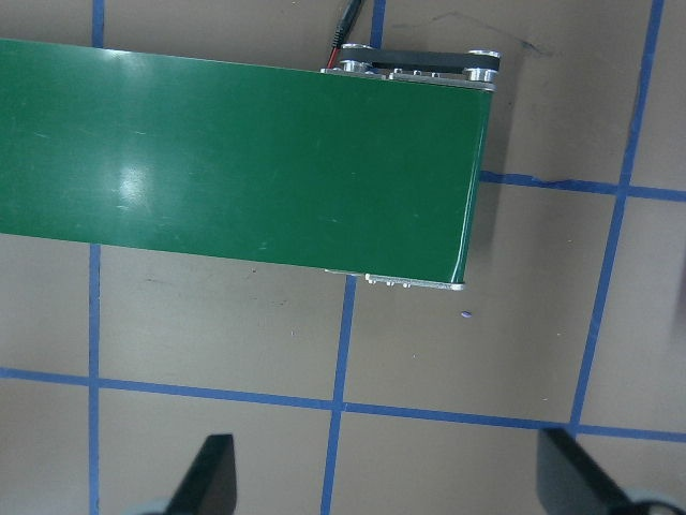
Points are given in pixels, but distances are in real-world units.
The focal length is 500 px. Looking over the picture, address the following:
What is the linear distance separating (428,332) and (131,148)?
30.3 cm

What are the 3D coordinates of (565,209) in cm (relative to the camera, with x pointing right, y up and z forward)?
(19.8, 4.3, 45.1)

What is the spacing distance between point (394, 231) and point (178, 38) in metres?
0.252

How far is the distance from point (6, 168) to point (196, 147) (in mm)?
150

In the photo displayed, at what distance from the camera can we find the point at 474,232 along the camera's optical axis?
1.494 ft

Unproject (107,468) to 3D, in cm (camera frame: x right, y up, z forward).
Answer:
(-24.6, -21.7, 50.6)

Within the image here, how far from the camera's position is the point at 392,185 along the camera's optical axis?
379 millimetres

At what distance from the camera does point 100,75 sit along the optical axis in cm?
36.8

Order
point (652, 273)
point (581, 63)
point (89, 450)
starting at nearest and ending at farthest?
point (581, 63)
point (652, 273)
point (89, 450)

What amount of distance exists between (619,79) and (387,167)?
0.229m

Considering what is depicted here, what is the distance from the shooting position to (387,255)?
38.9cm

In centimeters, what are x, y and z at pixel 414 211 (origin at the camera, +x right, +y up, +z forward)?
(5.2, 3.5, 38.3)

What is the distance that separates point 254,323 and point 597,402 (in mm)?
344

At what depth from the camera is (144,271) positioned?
0.466 meters

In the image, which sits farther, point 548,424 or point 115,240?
point 548,424

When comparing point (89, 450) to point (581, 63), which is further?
point (89, 450)

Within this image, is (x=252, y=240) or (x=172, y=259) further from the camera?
(x=172, y=259)

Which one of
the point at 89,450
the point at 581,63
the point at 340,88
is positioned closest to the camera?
the point at 340,88

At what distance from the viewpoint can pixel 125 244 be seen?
0.391 m

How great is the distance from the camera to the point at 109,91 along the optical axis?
1.215ft

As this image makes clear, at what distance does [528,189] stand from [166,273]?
1.126ft

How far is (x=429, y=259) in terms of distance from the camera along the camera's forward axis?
0.390 metres

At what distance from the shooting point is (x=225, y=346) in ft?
1.572
